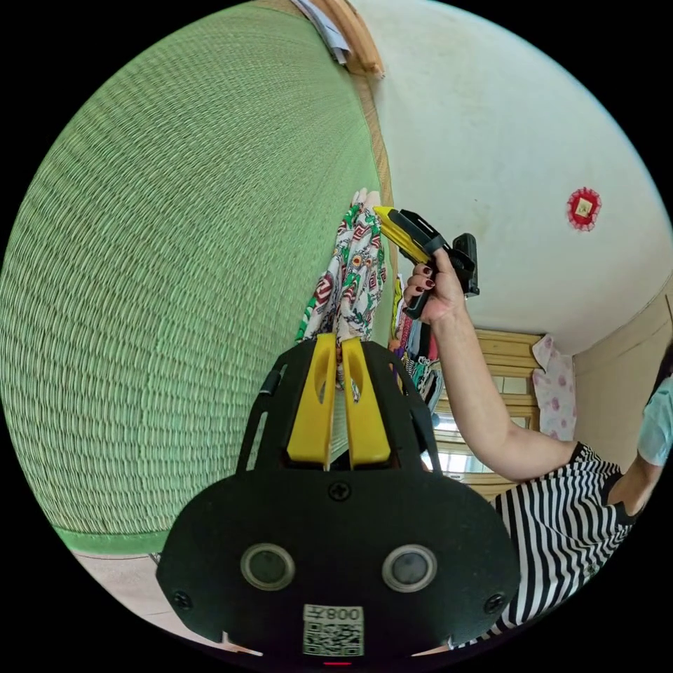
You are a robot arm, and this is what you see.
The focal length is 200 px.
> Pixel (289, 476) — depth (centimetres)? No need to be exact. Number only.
5
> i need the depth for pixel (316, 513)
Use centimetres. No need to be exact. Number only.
4
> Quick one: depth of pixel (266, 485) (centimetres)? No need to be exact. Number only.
5
